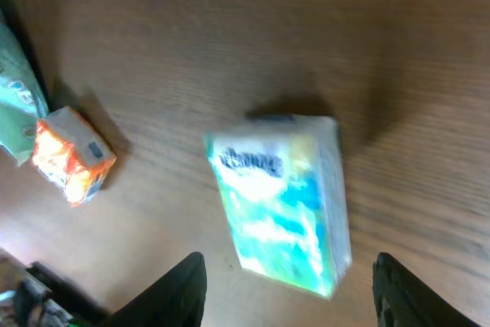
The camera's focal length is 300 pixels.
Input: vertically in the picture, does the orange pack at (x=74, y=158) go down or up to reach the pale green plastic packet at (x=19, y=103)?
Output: up
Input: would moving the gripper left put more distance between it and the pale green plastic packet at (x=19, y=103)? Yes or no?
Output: No
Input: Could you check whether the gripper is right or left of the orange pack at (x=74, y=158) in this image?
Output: right
